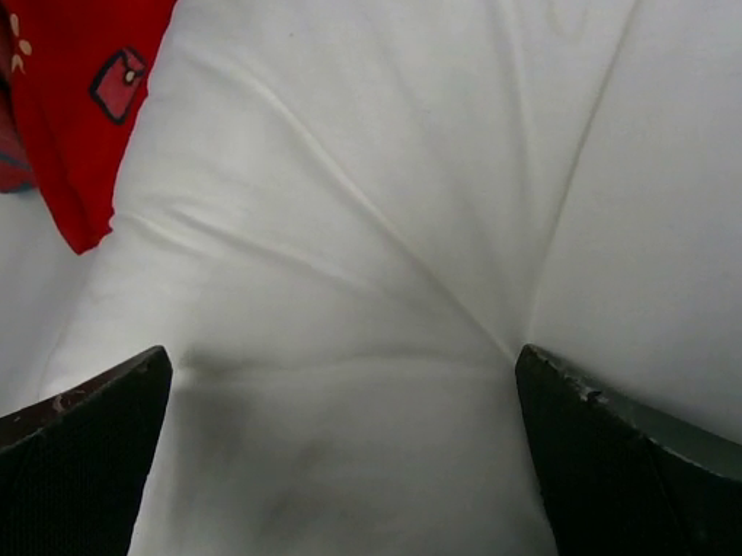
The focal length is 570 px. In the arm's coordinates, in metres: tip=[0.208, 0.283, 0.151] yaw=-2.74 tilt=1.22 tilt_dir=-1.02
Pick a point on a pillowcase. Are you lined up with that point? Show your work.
Pillowcase: at (83, 58)
Going straight down, the gripper lands at: (454, 409)
Error right in the image ≈ -0.229 m
Error up in the image ≈ 0.232 m
Image right, in the arm's axes = (cos(yaw), sin(yaw)) = (cos(-2.74), sin(-2.74)) = (-0.920, -0.391)
Image up, in the arm's axes = (-sin(yaw), cos(yaw)) = (0.391, -0.920)
Move = error right · image right + error up · image up = -0.229 · (-0.920, -0.391) + 0.232 · (0.391, -0.920) = (0.301, -0.124) m
Goal = tip + move = (0.208, 0.283) + (0.301, -0.124) = (0.509, 0.159) m
Length of the move = √(0.301² + (-0.124)²) = 0.326 m
Lined up (within 0.02 m)? 0.326 ≥ 0.02, so no
